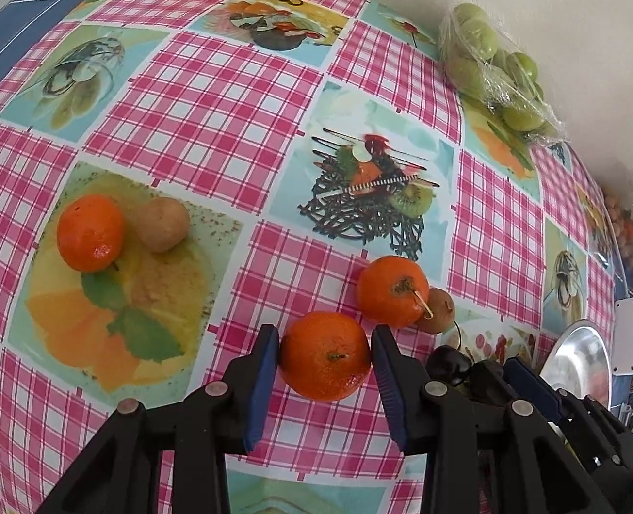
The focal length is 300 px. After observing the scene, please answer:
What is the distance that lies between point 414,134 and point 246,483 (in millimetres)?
253

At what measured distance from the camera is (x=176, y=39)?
0.165 m

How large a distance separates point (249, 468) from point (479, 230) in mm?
220

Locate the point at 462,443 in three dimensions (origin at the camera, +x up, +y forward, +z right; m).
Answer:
(-0.043, 0.052, 0.033)

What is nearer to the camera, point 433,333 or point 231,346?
point 231,346

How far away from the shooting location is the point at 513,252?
21.0 cm

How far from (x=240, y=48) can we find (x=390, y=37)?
0.165 metres

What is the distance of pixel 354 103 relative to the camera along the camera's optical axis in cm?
19.4

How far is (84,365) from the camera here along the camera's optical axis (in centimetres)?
10.9

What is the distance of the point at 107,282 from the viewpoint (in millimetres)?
123

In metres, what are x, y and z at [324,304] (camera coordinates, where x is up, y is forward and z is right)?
(-0.025, 0.155, 0.004)

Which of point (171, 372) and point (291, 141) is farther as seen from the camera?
point (291, 141)

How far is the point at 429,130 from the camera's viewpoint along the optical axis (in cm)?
21.0

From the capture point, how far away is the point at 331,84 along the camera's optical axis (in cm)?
19.3

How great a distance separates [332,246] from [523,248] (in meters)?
0.181

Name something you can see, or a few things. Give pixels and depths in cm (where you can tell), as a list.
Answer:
- brown kiwi [437, 311]
- tangerine [325, 357]: 10.8 cm
- checked bench [207, 118]: 15.9 cm

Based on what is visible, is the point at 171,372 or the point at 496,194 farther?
the point at 496,194

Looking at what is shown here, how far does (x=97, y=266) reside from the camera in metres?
0.109
